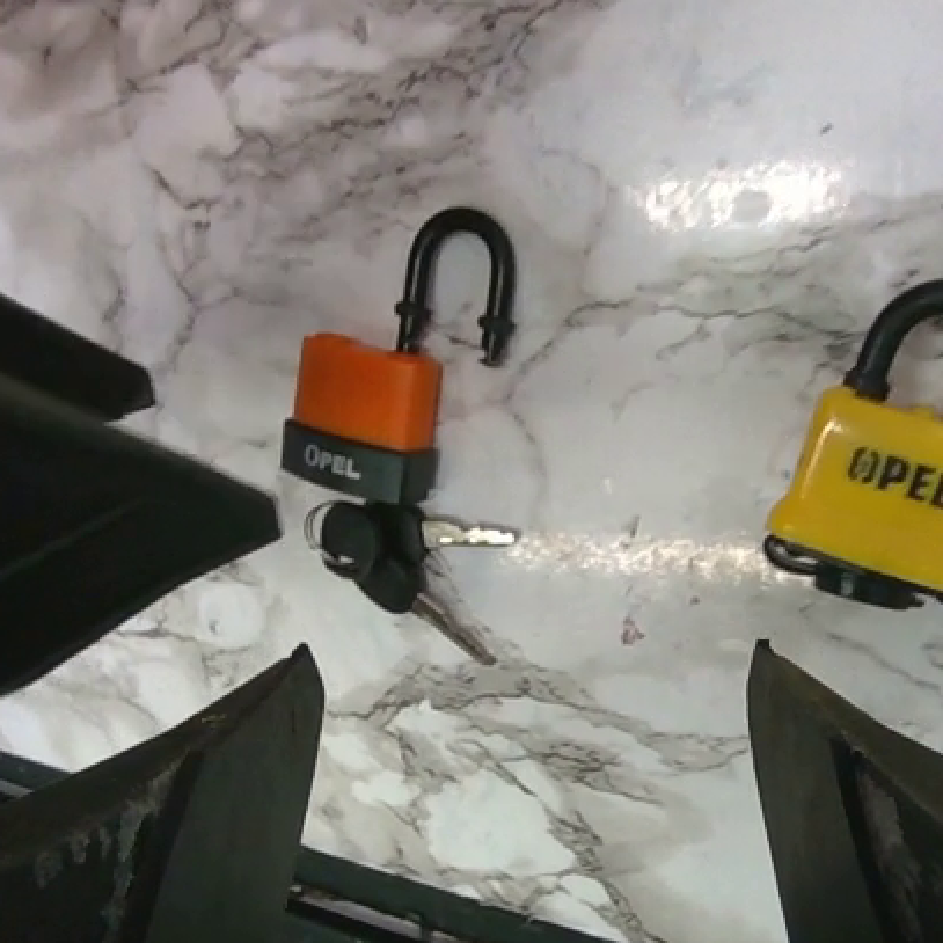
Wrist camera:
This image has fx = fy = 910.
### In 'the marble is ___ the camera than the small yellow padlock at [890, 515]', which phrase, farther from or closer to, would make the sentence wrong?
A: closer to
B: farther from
A

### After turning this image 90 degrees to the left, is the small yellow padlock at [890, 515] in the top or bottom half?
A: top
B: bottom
A

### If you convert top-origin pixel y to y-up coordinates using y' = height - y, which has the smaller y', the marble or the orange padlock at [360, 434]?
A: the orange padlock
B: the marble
A

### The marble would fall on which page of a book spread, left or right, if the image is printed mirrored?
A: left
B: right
B

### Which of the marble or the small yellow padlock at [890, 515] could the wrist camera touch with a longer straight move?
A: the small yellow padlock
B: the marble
B

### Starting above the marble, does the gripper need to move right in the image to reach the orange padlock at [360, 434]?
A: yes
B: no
A

